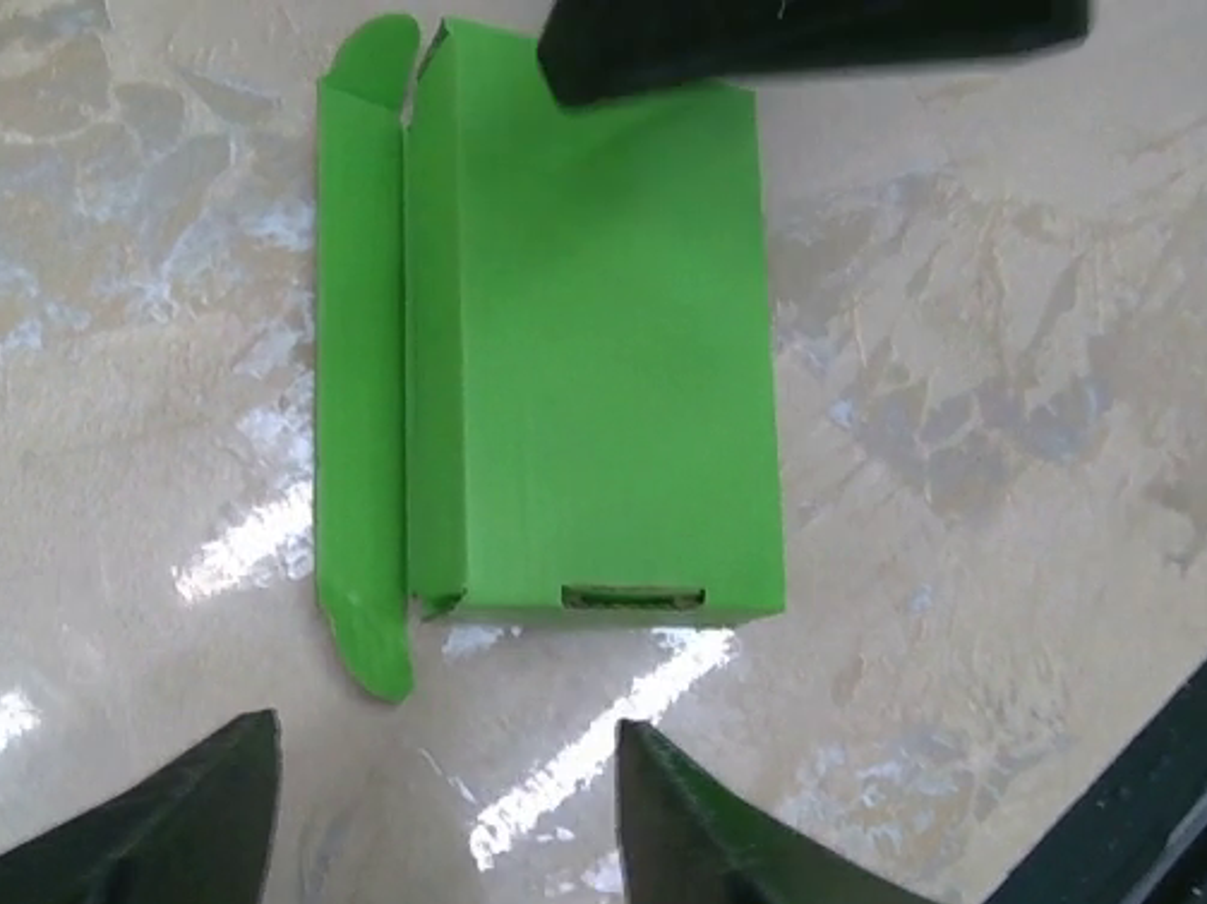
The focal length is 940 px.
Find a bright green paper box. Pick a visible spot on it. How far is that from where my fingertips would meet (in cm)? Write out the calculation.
Where the fingertips would meet: pixel (443, 737), depth ~ 14.8 cm
Bright green paper box: pixel (545, 432), depth ~ 19.4 cm
Forward = object depth - fingertip depth = 19.4 - 14.8 = 4.6 cm
Right of the fingertips ~ 1.9 cm
Down from the fingertips ~ -5.6 cm
Total distance = sqrt(forward**2 + right**2 + down**2) = sqrt(4.6**2 + 1.9**2 + (-5.6)**2) = 7.5 cm
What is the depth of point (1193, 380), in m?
0.278
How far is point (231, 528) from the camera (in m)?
0.211
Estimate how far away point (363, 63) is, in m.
0.221
